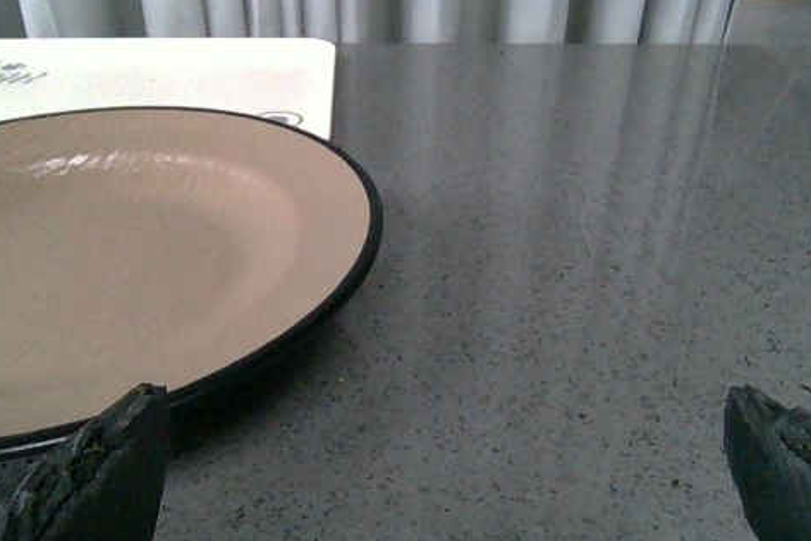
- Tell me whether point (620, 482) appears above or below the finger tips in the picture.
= below
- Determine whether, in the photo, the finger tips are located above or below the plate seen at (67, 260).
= below
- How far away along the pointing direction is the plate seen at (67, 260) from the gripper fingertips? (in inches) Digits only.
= 6.5
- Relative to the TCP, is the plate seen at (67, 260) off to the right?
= no
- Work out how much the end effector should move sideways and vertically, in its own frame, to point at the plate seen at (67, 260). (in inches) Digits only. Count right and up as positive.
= -5.3, -2.9
